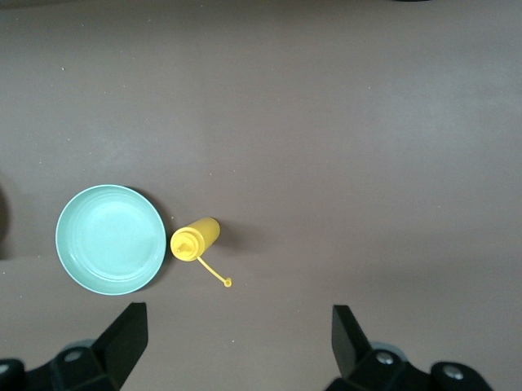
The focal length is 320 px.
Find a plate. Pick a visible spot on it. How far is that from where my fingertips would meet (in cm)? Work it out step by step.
Where the fingertips would meet: pixel (242, 311), depth: about 16.4 cm
Plate: pixel (111, 236), depth: about 57.3 cm
Ahead = object depth - fingertip depth = 57.3 - 16.4 = 40.9 cm
Right of the fingertips: about -26.6 cm
Down from the fingertips: about 1.3 cm
Total distance = sqrt(ahead^2 + right^2 + down^2) = sqrt(40.9^2 + (-26.6)^2 + 1.3^2) = 48.8 cm
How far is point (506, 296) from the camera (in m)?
0.565
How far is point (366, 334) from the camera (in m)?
0.577
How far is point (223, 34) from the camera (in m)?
0.548
